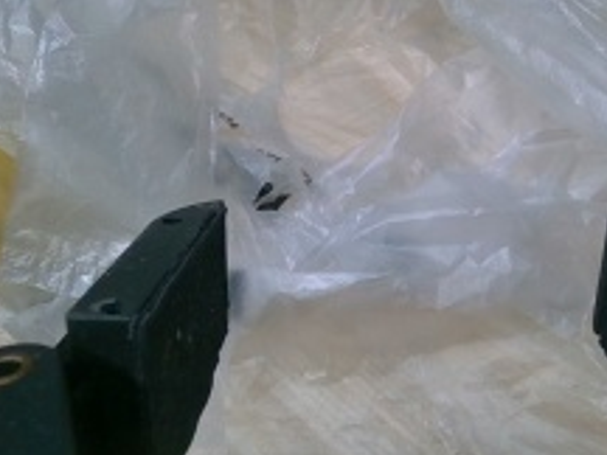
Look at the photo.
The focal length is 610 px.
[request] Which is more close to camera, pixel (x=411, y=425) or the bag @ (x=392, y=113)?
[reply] Pixel (x=411, y=425).
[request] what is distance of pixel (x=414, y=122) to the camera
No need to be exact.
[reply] About 209 mm.
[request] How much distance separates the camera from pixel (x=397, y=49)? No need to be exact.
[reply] About 249 mm.
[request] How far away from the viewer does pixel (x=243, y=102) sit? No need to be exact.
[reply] About 241 mm.
